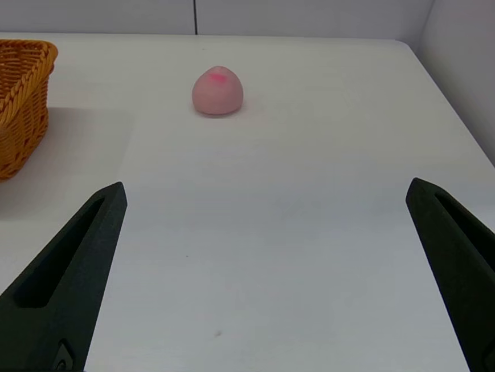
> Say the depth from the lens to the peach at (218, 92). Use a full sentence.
The z-distance from the camera to the peach at (218, 92) is 449 millimetres.
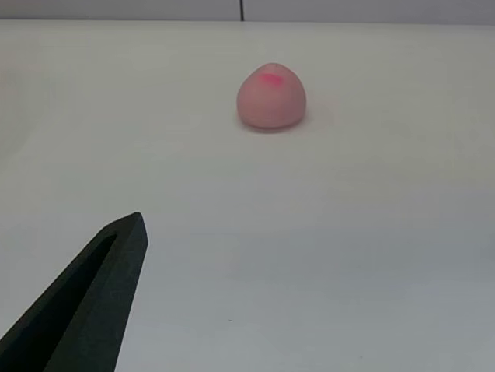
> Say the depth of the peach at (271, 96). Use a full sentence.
The z-distance from the camera to the peach at (271, 96) is 452 millimetres.
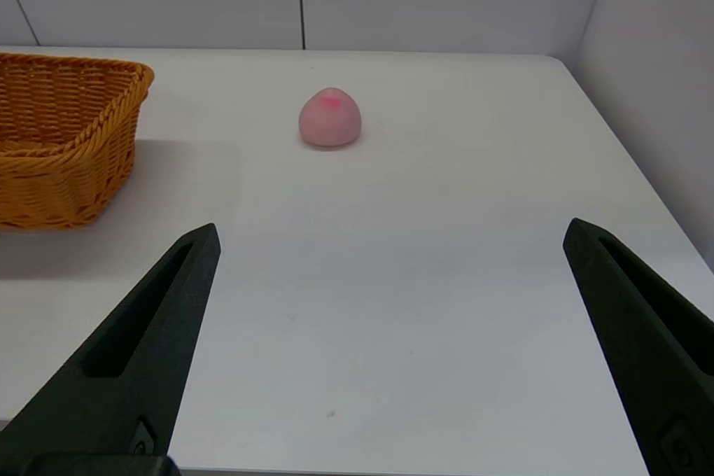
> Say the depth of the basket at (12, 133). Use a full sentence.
The z-distance from the camera to the basket at (12, 133) is 469 millimetres.
